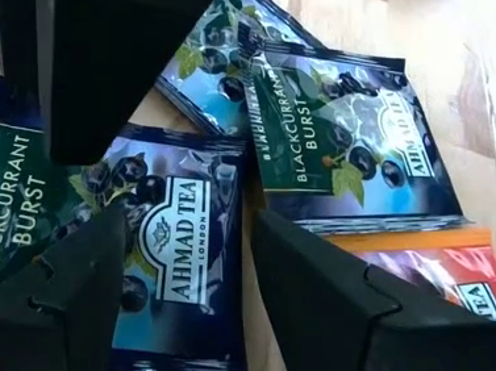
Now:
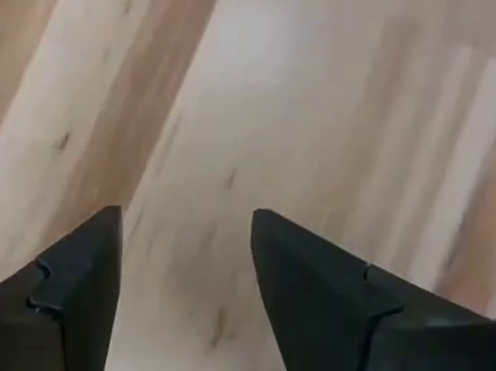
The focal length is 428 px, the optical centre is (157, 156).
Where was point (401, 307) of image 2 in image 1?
on the gripper
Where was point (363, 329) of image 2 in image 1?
on the gripper
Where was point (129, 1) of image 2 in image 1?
out of view
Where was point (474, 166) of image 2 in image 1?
out of view
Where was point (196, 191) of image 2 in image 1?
out of view
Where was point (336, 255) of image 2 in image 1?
on the gripper
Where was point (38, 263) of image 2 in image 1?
on the gripper
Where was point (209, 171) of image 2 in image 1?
out of view
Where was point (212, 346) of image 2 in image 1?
out of view
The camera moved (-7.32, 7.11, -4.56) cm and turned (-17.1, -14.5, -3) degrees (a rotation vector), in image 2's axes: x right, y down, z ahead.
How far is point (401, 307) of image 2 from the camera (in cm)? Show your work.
Match in image 1: it moves with the camera, so can't triangulate
Depth by eye ~ 6.1 cm
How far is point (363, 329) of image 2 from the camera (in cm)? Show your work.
Match in image 1: it moves with the camera, so can't triangulate
Depth by eye ~ 6.1 cm
